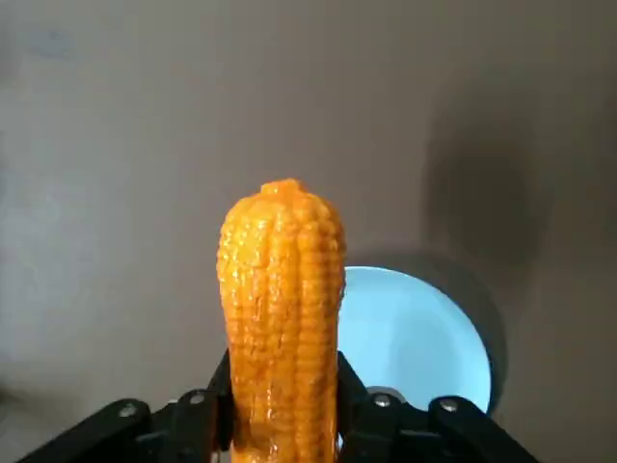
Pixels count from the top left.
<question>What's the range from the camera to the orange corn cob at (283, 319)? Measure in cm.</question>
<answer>~11.2 cm</answer>
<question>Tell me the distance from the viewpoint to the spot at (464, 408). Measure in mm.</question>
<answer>~104 mm</answer>
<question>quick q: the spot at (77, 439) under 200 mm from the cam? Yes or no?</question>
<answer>yes</answer>
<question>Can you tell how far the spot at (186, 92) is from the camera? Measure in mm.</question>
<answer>~232 mm</answer>
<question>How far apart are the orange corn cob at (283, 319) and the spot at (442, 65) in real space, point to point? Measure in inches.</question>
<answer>~7.5 in</answer>
